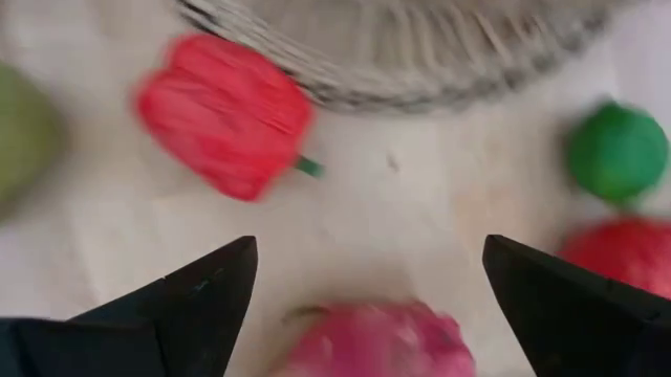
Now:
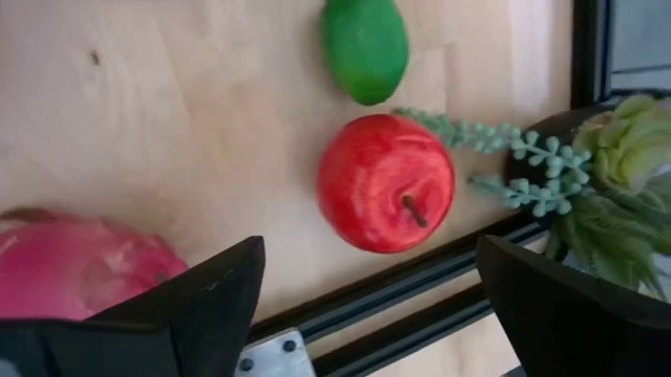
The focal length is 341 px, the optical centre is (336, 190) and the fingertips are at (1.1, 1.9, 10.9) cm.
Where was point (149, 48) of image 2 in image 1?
[431, 157]
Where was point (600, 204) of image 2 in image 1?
out of view
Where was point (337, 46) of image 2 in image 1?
[600, 155]
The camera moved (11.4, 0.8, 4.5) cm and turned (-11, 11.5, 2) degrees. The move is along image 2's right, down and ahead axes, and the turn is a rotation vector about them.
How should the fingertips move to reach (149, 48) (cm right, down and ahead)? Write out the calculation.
Match in image 1: (431, 157)
Lens distortion: small
Without the rotation = (431, 157) rotated by (11, -11.5, -2) degrees = (360, 89)
Disparity in x = 360 - 149 = 211 px
Pixels from centre = 360 - 336 = 24 px
Depth = (focal length * move right - pixels from centre * move ahead) / disparity = (341 * 11.4 - 24 * 4.5) / 211 = (3887.4 - 108) / 211 = 3779.4 / 211 = 17.9 cm
Right of the camera = (x - centre x) * depth / focal length = (149 - 336) * 17.9 / 341 = -9.8 cm
Down from the camera = (y - centre y) * depth / focal length = (48 - 190) * 17.9 / 341 = -7.5 cm
From the fingertips = (right, down, depth) - fingertips = (-9.8, -7.5, 17.9) - (1.1, 1.9, 10.9) = (-10.9, -9.4, 7.0) cm
Between the fingers? no
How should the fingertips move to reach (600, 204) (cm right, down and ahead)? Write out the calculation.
Match in image 1: out of view, so can't triangulate
Depth ~ 20.7 cm
Right of the camera ~ 16.2 cm
Down from the camera ~ 0.9 cm
From the fingertips = (right, down, depth) - fingertips = (16.2, 0.9, 20.7) - (1.1, 1.9, 10.9) = (15.1, -1.0, 9.8) cm
Between the fingers? no
